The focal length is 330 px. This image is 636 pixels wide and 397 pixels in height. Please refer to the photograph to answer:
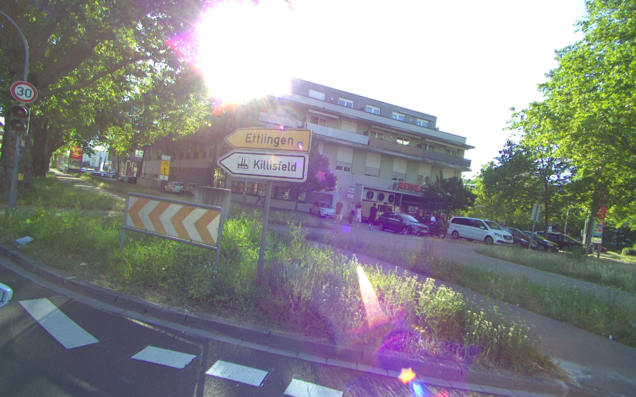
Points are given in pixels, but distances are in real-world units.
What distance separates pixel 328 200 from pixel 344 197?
2.15 meters

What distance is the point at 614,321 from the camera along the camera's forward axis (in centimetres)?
574

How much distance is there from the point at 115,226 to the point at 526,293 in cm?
886

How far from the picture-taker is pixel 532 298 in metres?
6.70

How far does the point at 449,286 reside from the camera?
23.4 ft

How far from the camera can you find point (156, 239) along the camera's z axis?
6.13 m

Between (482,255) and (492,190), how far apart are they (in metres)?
17.7

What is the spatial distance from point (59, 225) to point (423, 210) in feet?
133

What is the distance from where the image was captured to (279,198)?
3575 cm

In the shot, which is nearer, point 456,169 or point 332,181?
point 332,181

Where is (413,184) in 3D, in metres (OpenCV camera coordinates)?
(11.98, -2.85, 41.57)

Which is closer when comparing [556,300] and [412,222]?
[556,300]

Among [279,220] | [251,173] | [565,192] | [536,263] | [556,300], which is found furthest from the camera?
[565,192]

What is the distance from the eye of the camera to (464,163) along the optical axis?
42.1 metres

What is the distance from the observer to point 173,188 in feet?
126

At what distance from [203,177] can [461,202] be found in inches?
1358

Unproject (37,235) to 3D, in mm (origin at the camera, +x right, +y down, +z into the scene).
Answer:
(-5238, 505, 6085)

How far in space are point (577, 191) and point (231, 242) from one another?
2518cm

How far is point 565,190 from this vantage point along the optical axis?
84.2 ft

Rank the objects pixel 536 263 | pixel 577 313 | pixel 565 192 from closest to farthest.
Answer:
pixel 577 313 → pixel 536 263 → pixel 565 192

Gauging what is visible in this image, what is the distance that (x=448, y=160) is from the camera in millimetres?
41256

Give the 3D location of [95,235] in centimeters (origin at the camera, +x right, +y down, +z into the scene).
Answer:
(-427, 51, 624)

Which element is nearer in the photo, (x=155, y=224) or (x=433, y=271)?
(x=155, y=224)
